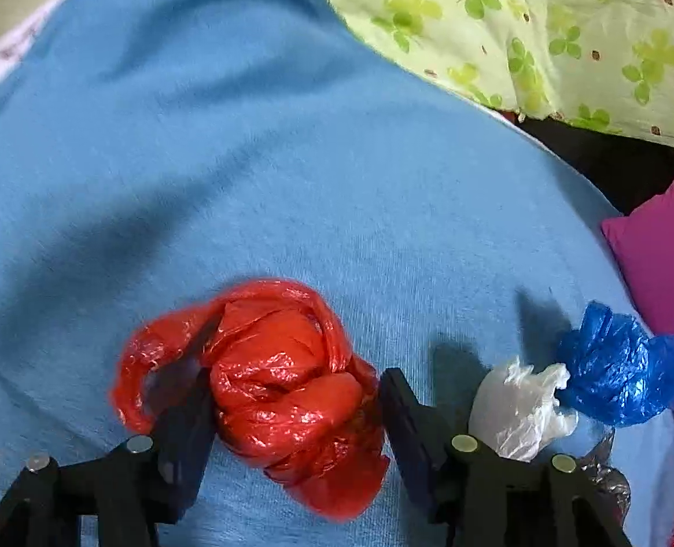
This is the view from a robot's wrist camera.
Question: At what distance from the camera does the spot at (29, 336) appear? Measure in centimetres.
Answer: ~10.0cm

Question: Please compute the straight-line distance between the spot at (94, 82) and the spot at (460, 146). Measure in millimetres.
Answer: ~328mm

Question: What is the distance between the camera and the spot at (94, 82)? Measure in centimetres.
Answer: ~19.0cm

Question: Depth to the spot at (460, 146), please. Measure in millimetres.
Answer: ~322mm

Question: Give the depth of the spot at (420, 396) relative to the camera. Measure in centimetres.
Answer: ~15.2cm

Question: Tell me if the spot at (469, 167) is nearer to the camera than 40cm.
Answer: yes

